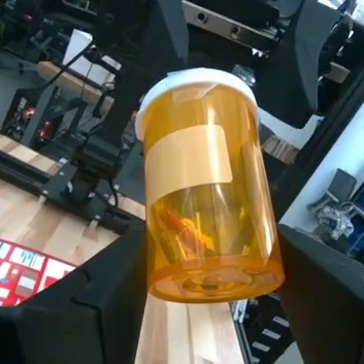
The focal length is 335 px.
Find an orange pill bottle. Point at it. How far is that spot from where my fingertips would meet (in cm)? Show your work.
Where the fingertips would meet: pixel (214, 240), depth ≈ 11.0 cm
Orange pill bottle: pixel (206, 194), depth ≈ 9.2 cm
Ahead = object depth - fingertip depth = 9.2 - 11.0 = -1.8 cm
Right of the fingertips ≈ -0.4 cm
Down from the fingertips ≈ -1.6 cm
Straight-line distance = √(ahead² + right² + down²) = √((-1.8)² + (-0.4)² + (-1.6)²) = 2.4 cm
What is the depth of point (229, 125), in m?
0.105
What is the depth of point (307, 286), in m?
0.080
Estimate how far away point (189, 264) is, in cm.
8.4
